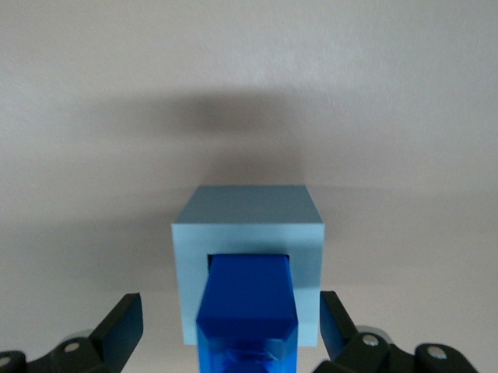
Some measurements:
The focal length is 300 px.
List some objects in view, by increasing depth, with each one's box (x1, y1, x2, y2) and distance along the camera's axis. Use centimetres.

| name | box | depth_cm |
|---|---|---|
| blue rectangular block | [197, 254, 298, 373] | 13.3 |
| light blue square block | [172, 186, 324, 346] | 18.2 |

